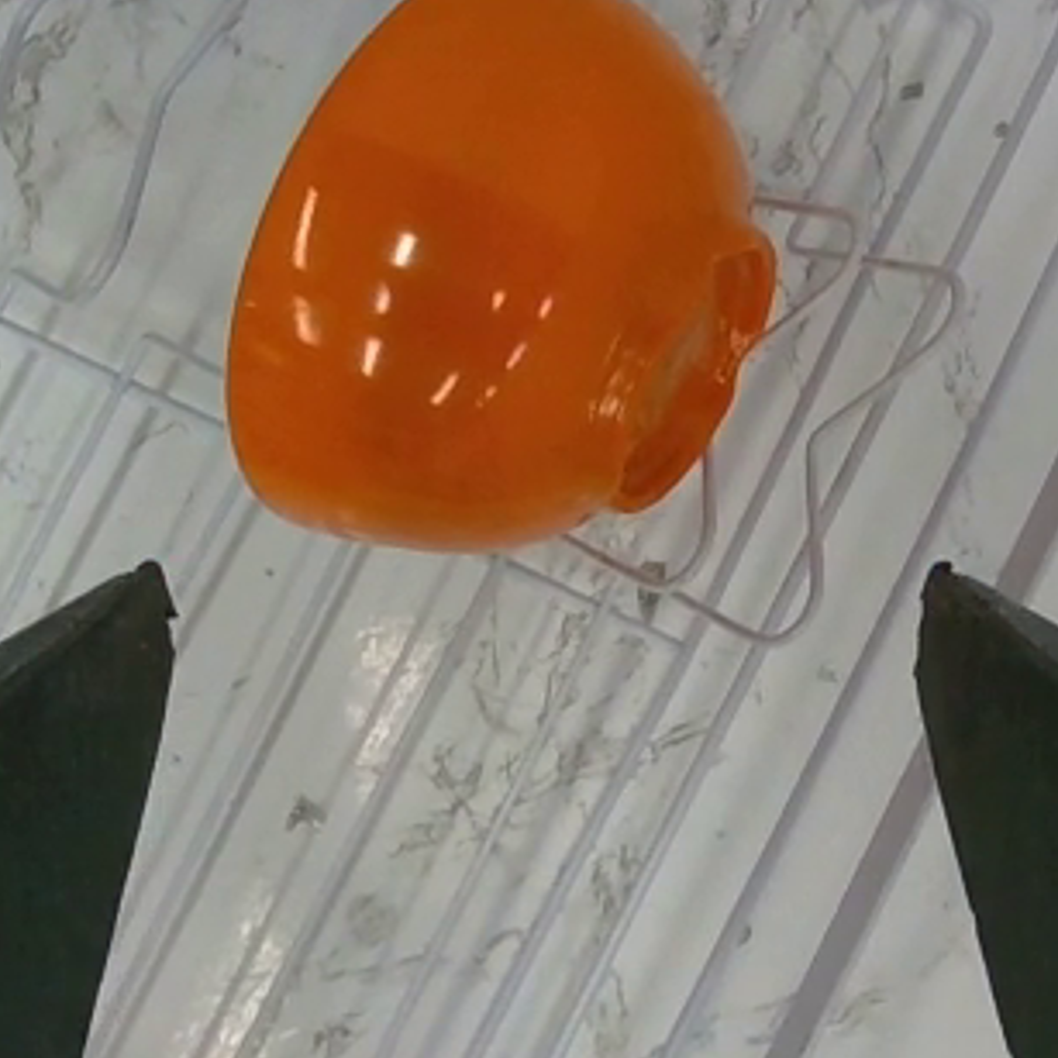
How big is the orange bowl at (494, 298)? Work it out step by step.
Physical size ≈ 10.2 cm
Edge pixels: (391, 542), (629, 3)
Apparent size = √((629 − 391)² + (542 − 3)²) = 589 px
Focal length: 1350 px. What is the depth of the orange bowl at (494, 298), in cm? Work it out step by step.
Depth = focal length × physical size / apparent size = 1350 × 10.2 / 589 = 23.4 cm
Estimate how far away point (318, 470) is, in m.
0.226
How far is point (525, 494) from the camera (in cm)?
22.9
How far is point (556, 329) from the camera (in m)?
0.216
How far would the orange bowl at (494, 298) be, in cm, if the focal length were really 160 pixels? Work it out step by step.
Depth = focal length × physical size / apparent size = 160 × 10.2 / 589 = 2.8 cm
